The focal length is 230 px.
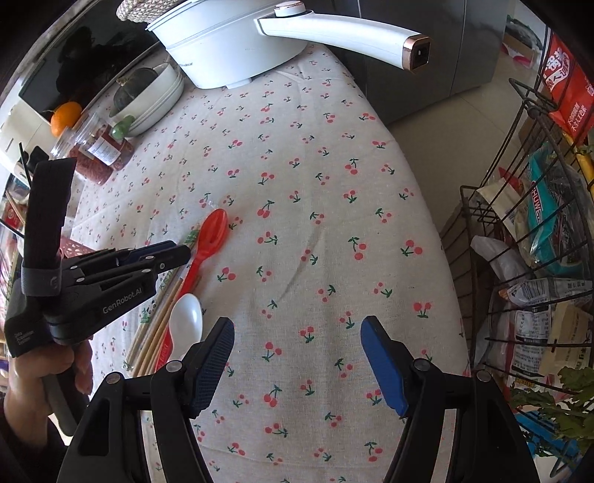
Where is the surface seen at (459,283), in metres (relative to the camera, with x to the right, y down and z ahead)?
(0.230, 0.031, 0.270)

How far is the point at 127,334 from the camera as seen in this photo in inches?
7.84

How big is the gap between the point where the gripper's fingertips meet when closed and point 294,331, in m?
0.035

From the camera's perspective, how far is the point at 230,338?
10.8cm

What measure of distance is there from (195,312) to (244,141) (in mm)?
187

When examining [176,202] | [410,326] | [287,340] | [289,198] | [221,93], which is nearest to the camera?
[410,326]

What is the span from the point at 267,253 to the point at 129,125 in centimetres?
33.8

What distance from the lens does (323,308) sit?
160 millimetres

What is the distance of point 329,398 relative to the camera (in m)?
0.139

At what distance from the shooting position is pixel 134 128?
27.1 cm

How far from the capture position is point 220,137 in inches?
9.51

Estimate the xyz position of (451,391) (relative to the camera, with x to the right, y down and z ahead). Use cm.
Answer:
(5.9, 5.0, 6.3)

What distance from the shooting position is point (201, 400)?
0.063m

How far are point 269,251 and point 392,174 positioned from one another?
123 mm

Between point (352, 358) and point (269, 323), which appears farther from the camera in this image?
point (269, 323)

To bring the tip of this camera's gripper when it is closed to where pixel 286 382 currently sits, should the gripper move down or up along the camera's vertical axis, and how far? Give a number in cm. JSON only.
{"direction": "down", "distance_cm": 5.1}

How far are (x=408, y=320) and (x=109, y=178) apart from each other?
502mm

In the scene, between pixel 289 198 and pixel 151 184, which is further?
pixel 151 184

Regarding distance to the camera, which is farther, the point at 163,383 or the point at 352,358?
the point at 352,358

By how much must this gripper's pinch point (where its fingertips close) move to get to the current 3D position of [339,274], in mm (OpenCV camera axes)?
(29, -27, 35)

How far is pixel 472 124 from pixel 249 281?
2.722 feet

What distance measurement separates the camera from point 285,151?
210 mm

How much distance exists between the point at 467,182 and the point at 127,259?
2.282 feet

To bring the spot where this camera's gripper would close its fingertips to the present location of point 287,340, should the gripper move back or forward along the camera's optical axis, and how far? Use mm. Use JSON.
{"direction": "forward", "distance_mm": 30}

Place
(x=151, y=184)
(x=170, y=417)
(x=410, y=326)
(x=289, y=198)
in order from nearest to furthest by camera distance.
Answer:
(x=170, y=417) < (x=410, y=326) < (x=289, y=198) < (x=151, y=184)

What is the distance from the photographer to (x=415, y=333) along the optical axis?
13.7cm

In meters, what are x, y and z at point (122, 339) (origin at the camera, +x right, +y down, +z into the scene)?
(-0.208, 0.092, 0.199)
